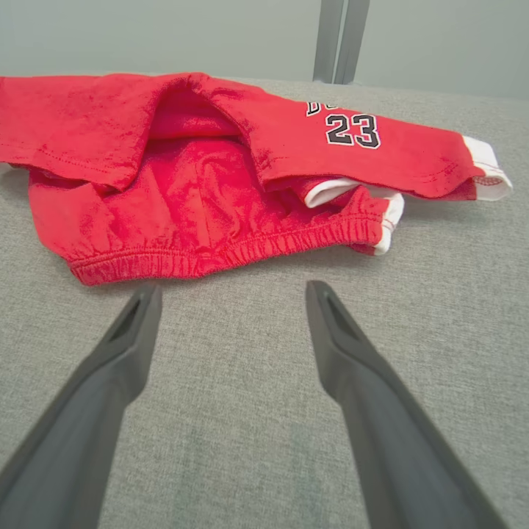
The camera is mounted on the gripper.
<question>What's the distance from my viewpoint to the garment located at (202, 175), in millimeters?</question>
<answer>253mm</answer>
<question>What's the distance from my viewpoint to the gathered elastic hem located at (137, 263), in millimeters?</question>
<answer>209mm</answer>
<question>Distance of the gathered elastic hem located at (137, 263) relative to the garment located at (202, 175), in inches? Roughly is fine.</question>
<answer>3in</answer>
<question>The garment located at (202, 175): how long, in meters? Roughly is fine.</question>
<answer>0.31m</answer>
